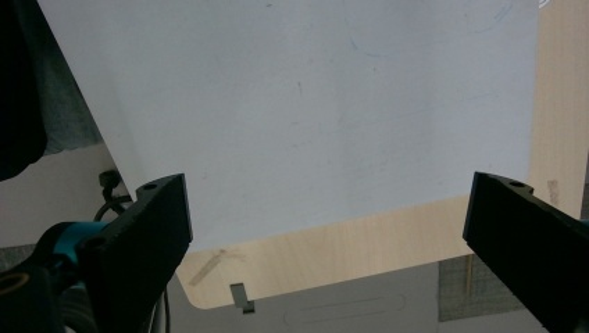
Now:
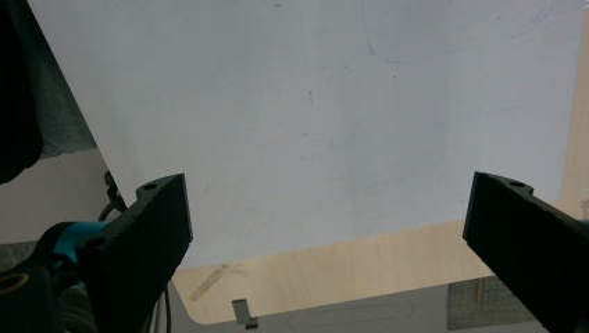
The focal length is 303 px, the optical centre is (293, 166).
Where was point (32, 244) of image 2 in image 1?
[29, 247]
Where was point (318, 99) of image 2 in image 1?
[307, 90]
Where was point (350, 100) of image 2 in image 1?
[336, 91]
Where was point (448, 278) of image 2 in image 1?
[431, 257]
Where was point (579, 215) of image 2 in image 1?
[547, 195]
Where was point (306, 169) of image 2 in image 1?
[297, 156]
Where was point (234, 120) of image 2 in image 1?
[230, 110]
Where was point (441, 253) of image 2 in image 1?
[424, 233]
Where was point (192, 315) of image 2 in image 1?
[192, 300]
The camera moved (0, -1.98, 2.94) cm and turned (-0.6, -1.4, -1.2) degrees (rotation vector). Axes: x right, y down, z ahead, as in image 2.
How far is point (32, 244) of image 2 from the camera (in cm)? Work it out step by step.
Match in image 1: (29, 247)
Lens distortion: small
Without the rotation = (29, 247) rotated by (0.6, 1.4, 1.2) degrees = (41, 237)
Parallax in x = 41 - 32 = 9 px, too small to triangulate
Estimated depth: about 113.9 cm
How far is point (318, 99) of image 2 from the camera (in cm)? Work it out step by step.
Match in image 1: (307, 90)
Lens distortion: small
Without the rotation = (307, 90) rotated by (0.6, 1.4, 1.2) degrees = (316, 87)
Parallax in y = 87 - 99 = -12 px
Pixels from centre = 87 - 166 = -79 px
Depth = (focal length * move down - pixels from centre * move ahead) / parallax = (303 * (-1.98) - (-79) * 2.94) / (-12) = (-599.94 - (-232.26)) / (-12) = -367.68 / (-12) = 30.6 cm
